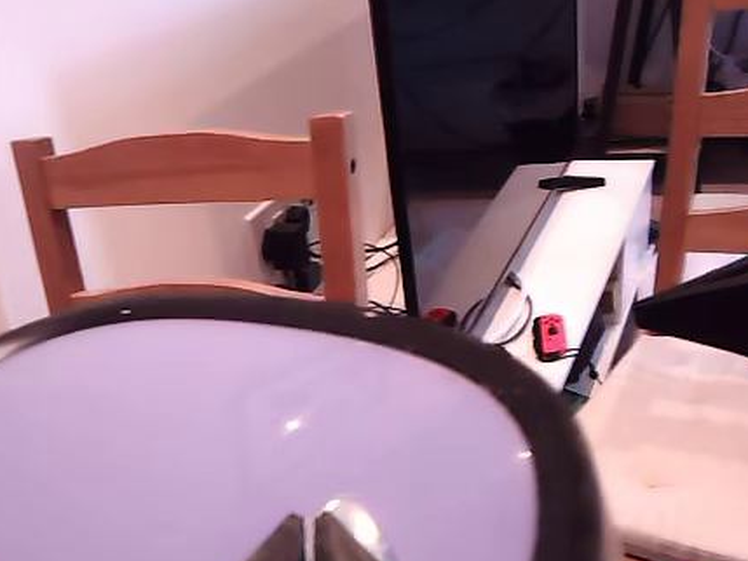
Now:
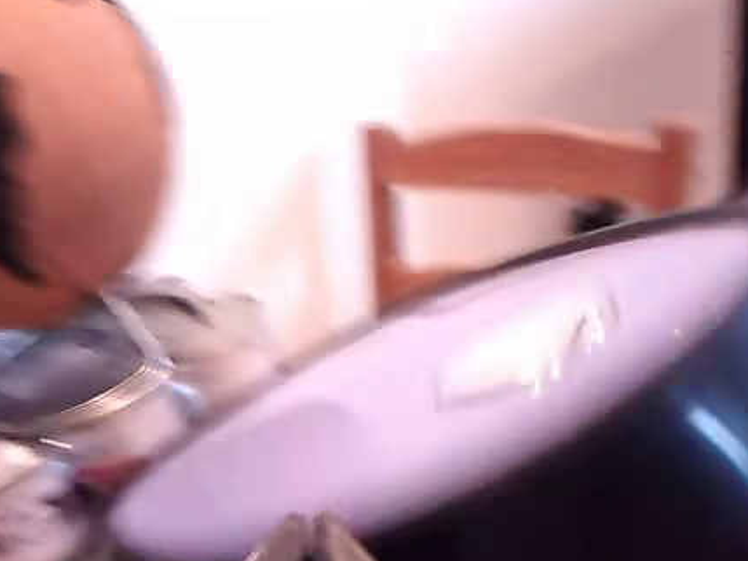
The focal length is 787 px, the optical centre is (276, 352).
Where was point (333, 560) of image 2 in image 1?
on the gripper
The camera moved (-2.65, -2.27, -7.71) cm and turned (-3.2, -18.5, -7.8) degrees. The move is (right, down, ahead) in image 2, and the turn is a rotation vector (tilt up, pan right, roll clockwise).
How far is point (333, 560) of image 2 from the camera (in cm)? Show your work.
In image 1: it moves with the camera, so can't triangulate
Estimated depth ≈ 11.1 cm
